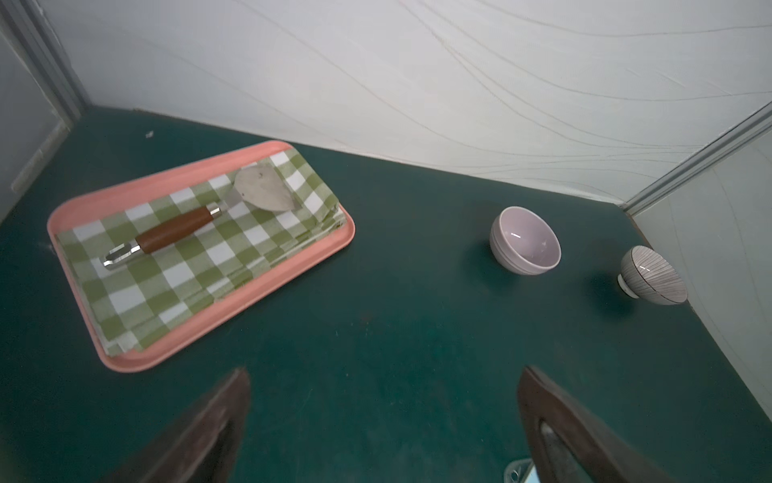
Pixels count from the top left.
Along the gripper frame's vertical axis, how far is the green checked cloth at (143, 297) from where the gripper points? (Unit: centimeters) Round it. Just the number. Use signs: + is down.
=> 9
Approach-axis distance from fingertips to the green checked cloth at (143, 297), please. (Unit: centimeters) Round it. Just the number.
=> 16
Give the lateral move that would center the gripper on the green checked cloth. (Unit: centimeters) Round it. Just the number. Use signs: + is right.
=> -25
